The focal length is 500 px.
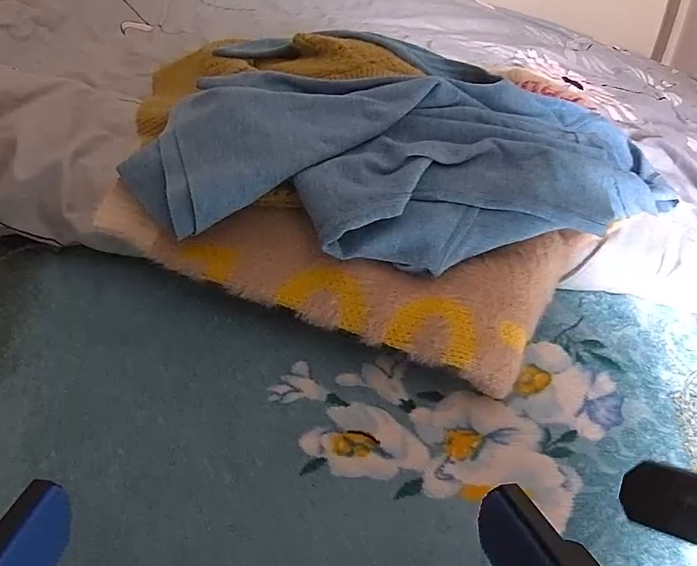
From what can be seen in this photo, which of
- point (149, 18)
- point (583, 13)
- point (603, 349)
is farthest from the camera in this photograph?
point (583, 13)

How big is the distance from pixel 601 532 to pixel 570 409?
84mm

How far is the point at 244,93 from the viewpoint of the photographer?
1.064 ft

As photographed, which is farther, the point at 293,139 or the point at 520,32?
the point at 520,32

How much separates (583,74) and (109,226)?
2.665 feet

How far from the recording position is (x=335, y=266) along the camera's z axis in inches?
11.54

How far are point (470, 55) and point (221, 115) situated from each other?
1.768 feet

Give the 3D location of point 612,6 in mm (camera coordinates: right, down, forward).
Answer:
(793, -795, 1121)

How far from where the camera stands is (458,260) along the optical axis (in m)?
0.30

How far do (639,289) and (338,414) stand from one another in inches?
11.65

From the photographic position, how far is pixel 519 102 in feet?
1.24

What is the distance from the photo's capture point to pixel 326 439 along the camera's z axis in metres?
0.26

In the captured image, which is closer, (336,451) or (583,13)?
(336,451)

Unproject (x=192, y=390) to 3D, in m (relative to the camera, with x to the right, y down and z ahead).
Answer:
(-0.089, 0.061, 0.268)

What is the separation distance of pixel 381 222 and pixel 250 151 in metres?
0.09

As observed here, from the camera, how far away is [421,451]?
26.3 centimetres

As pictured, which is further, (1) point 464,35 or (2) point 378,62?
(1) point 464,35

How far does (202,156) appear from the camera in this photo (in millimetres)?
294

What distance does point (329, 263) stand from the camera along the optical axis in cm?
29.4

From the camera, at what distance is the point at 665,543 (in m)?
0.24

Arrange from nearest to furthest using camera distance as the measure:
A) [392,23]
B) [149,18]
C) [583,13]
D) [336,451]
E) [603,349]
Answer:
[336,451] < [603,349] < [149,18] < [392,23] < [583,13]

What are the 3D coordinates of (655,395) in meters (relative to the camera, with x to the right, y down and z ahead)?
(0.232, 0.075, 0.311)

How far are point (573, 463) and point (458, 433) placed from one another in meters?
0.08
